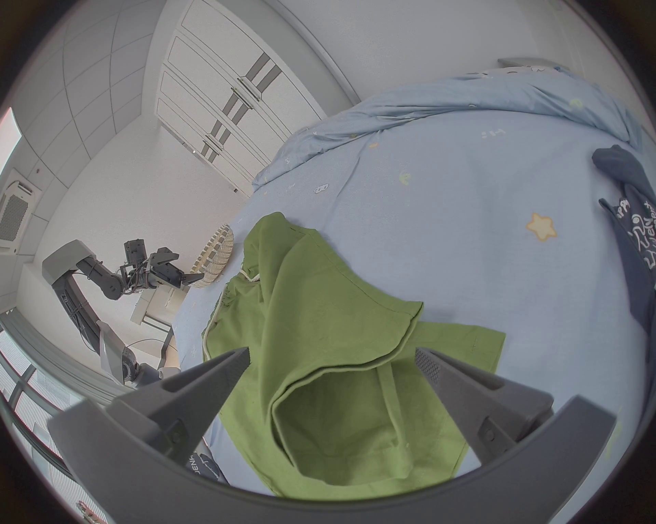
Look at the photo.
**Depth to the spot at column 452, row 219, please.
(a) 28.5 cm
(b) 71.7 cm
(c) 45.2 cm
(d) 18.0 cm**
d

**Looking at this photo, is the spot at column 218, row 248 farther from the camera than the spot at column 462, row 284?
(a) No
(b) Yes**
b

**Checking: how far is the spot at column 475, row 291 from my camera right now?
(a) 12.9 cm
(b) 8.3 cm**
a

**How far apart, point to point, are the spot at column 395, row 256 and the spot at column 452, row 219?
(a) 8.3 cm
(b) 14.1 cm**
a

**From the camera's viewpoint, is the spot at column 265, row 224 closer in than the spot at column 395, row 256?
(a) Yes
(b) No**
b

**Taking depth into account, what's the distance between the spot at column 265, row 224 and the spot at column 475, row 291?
(a) 10.2 cm
(b) 31.5 cm
(c) 5.8 cm
(d) 18.0 cm**
b

**Can you tell how far the spot at column 334, row 387 is from the camera?
(a) 13.9 cm
(b) 30.1 cm**
a

